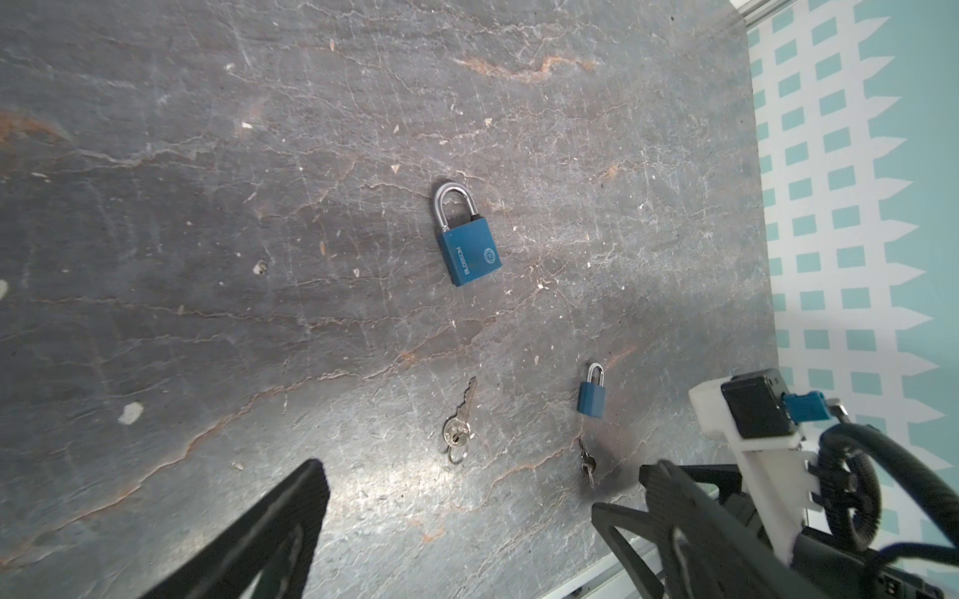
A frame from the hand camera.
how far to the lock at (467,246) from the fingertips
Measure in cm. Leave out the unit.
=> 15
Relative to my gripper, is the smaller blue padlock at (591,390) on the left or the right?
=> right
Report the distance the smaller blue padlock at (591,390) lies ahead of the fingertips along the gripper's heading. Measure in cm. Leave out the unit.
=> 15
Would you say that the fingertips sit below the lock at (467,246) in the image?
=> yes
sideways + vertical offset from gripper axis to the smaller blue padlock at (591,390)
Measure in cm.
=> 9 to the right; 11 down
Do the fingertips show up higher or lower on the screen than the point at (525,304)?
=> lower
